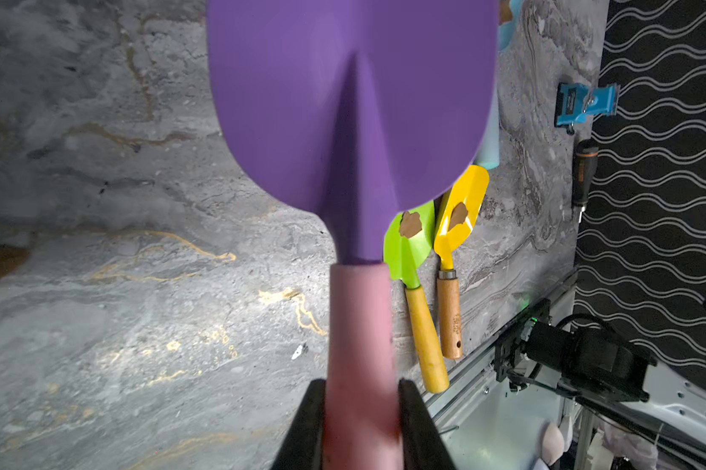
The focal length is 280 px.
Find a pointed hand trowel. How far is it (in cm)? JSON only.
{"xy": [409, 235], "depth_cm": 26.8}
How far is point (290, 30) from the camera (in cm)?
6.4
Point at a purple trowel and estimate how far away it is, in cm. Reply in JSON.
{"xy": [353, 85], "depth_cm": 7.0}
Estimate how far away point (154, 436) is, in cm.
15.8
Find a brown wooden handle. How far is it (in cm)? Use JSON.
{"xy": [446, 284], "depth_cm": 29.7}
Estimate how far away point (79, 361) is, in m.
0.133
